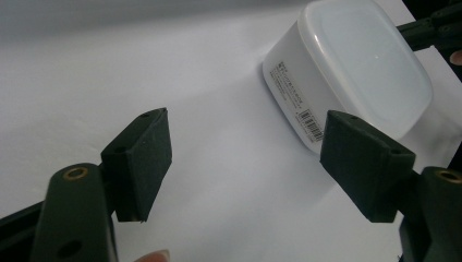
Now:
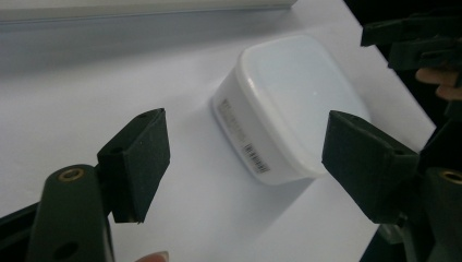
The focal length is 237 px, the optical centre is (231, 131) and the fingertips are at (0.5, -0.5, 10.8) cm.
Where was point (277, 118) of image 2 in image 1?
[344, 78]
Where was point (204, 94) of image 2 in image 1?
[252, 60]
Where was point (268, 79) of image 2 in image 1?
[332, 37]
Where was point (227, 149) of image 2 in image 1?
[277, 117]
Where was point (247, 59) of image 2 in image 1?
[311, 14]
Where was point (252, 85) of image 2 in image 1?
[317, 42]
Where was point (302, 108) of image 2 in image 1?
[365, 71]
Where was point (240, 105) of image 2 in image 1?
[299, 66]
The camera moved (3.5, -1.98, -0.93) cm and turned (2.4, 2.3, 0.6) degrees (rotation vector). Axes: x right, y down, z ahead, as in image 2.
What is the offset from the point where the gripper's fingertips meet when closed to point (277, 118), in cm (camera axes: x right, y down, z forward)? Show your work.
Match in image 1: (344, 78)
Lens distortion: small
Corrected for the turn = (344, 78) rotated by (-2.4, -2.3, -0.6) degrees = (331, 88)
Parallax in x = 331 - 277 = 54 px
Pixels from centre = 331 - 231 = 100 px
Depth = (focal length × move right - pixels from centre × move ahead) / parallax = (237 × 3.5 - 100 × (-0.93)) / 54 = (829.5 - (-93)) / 54 = 922.5 / 54 = 17.1 cm
Right of the camera = (x - centre x) × depth / focal length = (277 - 231) × 17.1 / 237 = 3.3 cm
Down from the camera = (y - centre y) × depth / focal length = (118 - 131) × 17.1 / 237 = -0.9 cm
Offset = (right, down, depth) - fingertips = (3.3, -0.9, 17.1) - (0.5, -0.5, 10.8) = (2.8, -0.4, 6.3) cm
Between the fingers? no
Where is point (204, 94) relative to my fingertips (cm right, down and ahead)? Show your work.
Match in image 1: (252, 60)
Lens distortion: small
Corrected for the turn = (252, 60) rotated by (-2.4, -2.3, -0.6) degrees = (242, 71)
Parallax in x = 242 - 204 = 38 px
Pixels from centre = 242 - 231 = 11 px
Depth = (focal length × move right - pixels from centre × move ahead) / parallax = (237 × 3.5 - 11 × (-0.93)) / 38 = (829.5 - (-10.23)) / 38 = 839.73 / 38 = 22.1 cm
Right of the camera = (x - centre x) × depth / focal length = (204 - 231) × 22.1 / 237 = -2.5 cm
Down from the camera = (y - centre y) × depth / focal length = (94 - 131) × 22.1 / 237 = -3.5 cm
Offset = (right, down, depth) - fingertips = (-2.5, -3.5, 22.1) - (0.5, -0.5, 10.8) = (-3.0, -3.0, 11.3) cm
Between the fingers? no
